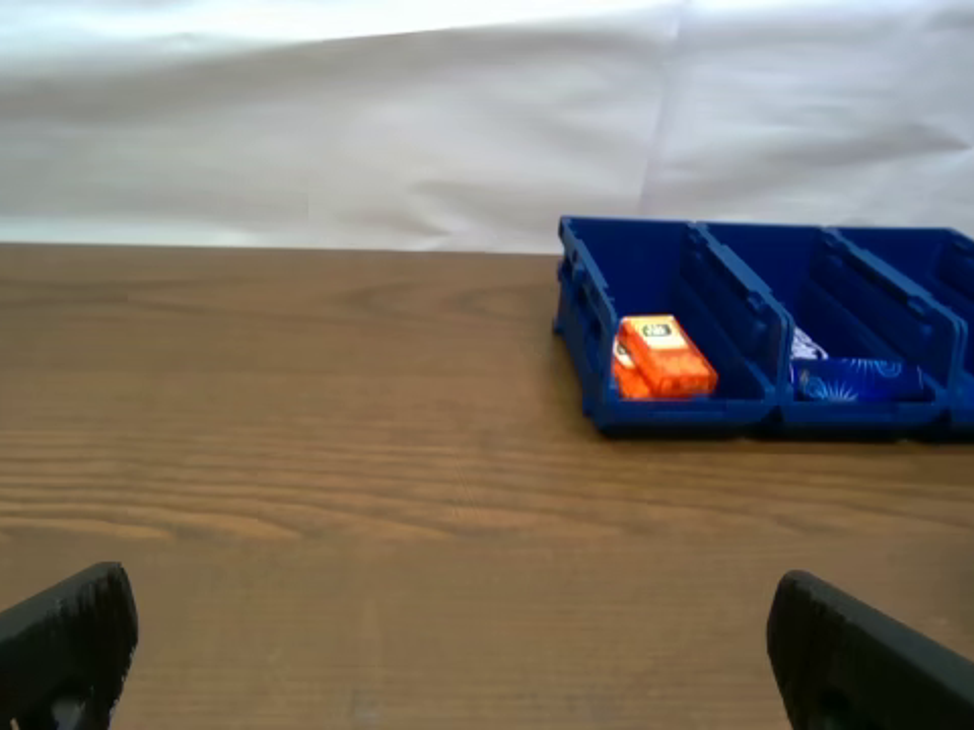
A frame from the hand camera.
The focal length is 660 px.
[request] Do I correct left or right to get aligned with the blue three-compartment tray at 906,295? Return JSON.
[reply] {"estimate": "right"}
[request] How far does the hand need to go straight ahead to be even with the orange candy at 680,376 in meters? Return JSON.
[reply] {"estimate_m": 0.270}
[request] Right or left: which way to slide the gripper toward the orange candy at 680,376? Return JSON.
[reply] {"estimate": "right"}
